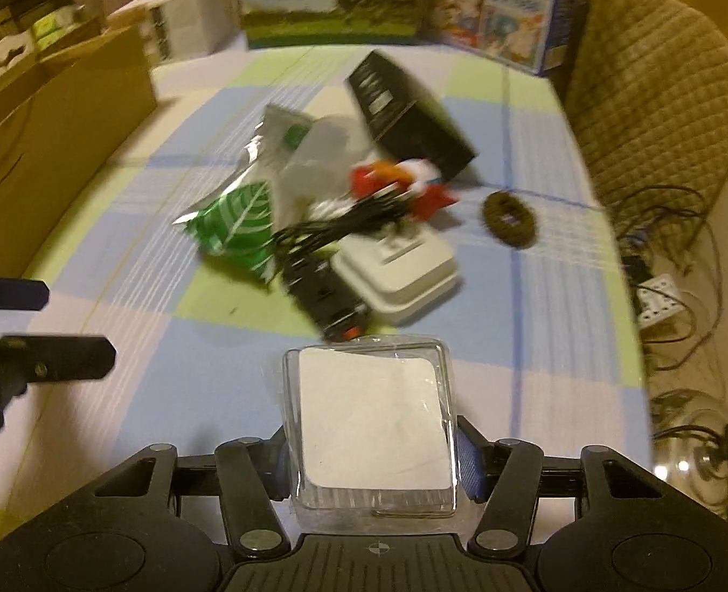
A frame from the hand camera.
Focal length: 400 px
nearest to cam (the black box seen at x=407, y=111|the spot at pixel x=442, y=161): the black box seen at x=407, y=111
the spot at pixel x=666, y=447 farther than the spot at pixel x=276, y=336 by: 8.6 cm
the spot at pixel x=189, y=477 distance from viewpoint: 8.1 cm
